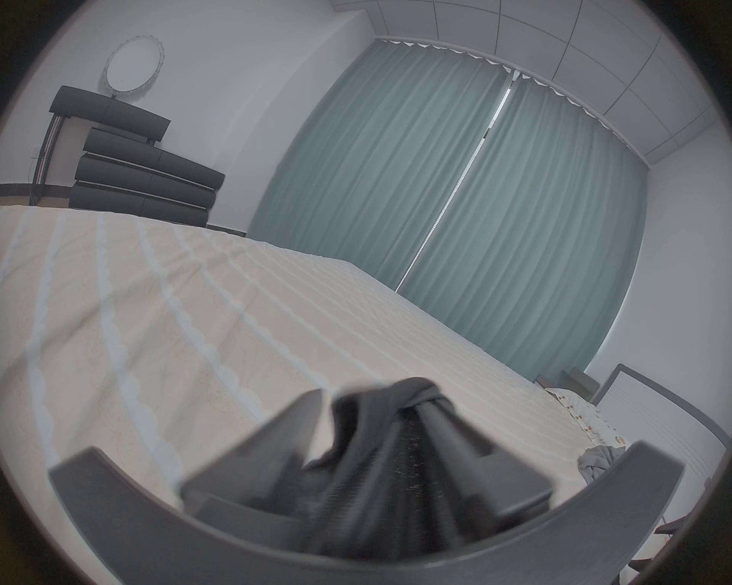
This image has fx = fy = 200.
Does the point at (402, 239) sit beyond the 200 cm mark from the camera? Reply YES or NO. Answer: NO
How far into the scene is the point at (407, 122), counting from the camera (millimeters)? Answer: approx. 1280 mm
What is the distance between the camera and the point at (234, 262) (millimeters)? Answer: approx. 326 mm
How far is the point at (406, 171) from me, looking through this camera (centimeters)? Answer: approx. 132.5 cm
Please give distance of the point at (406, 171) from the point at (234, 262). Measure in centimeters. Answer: approx. 142.9 cm
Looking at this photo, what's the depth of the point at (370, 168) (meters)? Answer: approx. 1.405 m
